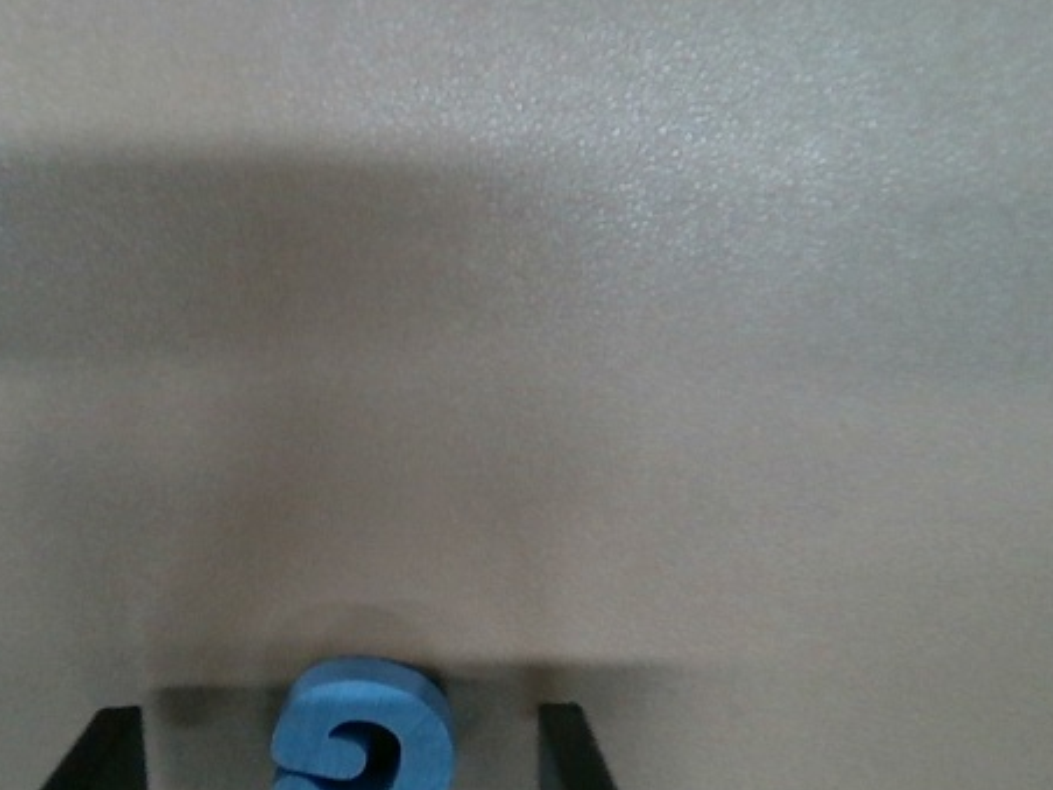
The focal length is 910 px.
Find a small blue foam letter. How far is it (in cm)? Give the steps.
Location: (362, 746)
Edge pixels: (271, 749), (455, 749)
Size in pixels = 455 − 271 = 184 px
Physical size ≈ 2.9 cm
Depth = focal length × physical size ÷ size in pixels = 910 × 2.9 ÷ 184 = 14.3 cm
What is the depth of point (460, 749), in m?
0.155
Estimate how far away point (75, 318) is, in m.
0.139
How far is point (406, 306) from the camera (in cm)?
13.8
